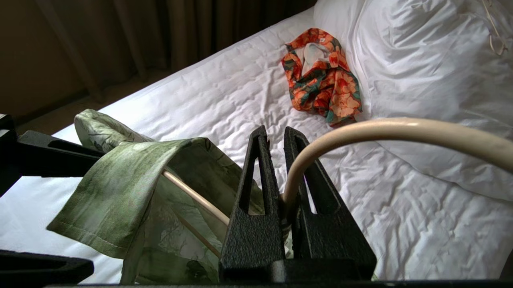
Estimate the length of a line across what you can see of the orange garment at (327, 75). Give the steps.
Actual size ~ 22.5 cm
Edge pixels: (288, 86), (350, 70)
Size in pixels = sqrt((350 - 288)**2 + (86 - 70)**2) = 64 px
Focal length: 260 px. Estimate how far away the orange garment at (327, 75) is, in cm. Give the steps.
Depth = focal length * actual size / size in pixels = 260 * 22.5 / 64 = 91.4 cm
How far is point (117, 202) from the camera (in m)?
0.150
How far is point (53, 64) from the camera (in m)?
1.441
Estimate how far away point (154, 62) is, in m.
1.856
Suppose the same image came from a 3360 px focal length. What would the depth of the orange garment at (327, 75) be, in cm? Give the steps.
Depth = focal length * actual size / size in pixels = 3360 * 22.5 / 64 = 1181.2 cm
